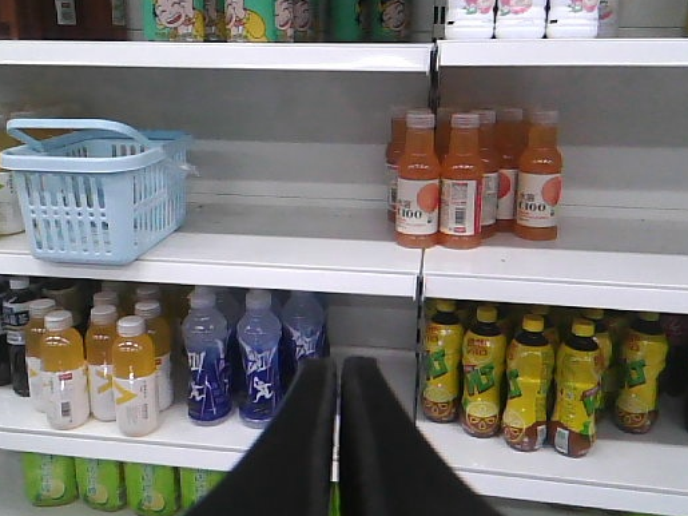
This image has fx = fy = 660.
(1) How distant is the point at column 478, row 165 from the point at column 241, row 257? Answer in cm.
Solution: Approximately 37.0 cm.
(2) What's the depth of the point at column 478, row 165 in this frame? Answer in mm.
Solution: Approximately 957 mm.
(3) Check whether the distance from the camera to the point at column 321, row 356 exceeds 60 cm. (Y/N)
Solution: Y.
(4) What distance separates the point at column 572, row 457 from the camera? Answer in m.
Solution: Approximately 0.999 m.
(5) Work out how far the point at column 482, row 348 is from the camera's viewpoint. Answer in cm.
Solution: Approximately 100.2 cm.
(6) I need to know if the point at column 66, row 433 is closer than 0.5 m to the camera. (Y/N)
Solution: N.
